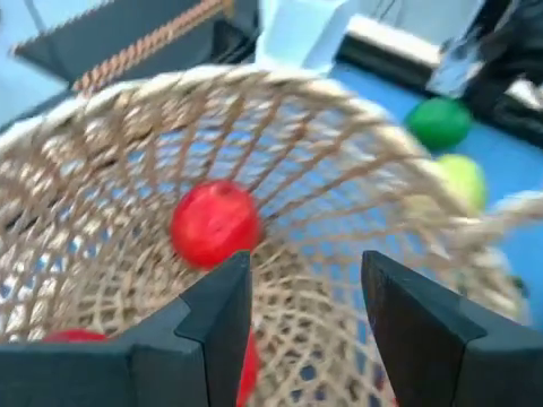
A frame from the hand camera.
What's the camera depth reading for the surface at (34, 141)? Round it. Reply in plain English.
From where the picture was taken, the surface at (34, 141) is about 15 centimeters away.
What depth does the camera see the red fruit at (214, 222) at? Round it. Reply in plain English.
The photo places the red fruit at (214, 222) at a depth of 31 centimeters.
What's the depth of the surface at (523, 273) in this frame? Round it. Reply in plain English.
In this image, the depth of the surface at (523, 273) is roughly 42 centimeters.
